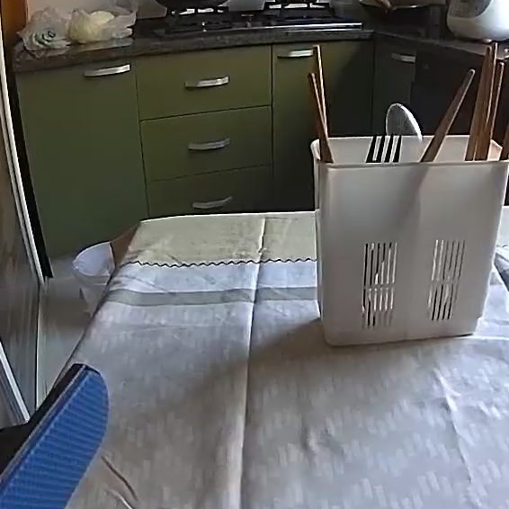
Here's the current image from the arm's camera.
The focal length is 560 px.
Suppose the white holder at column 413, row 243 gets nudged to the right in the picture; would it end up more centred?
no
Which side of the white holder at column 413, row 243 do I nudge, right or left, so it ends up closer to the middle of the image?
right
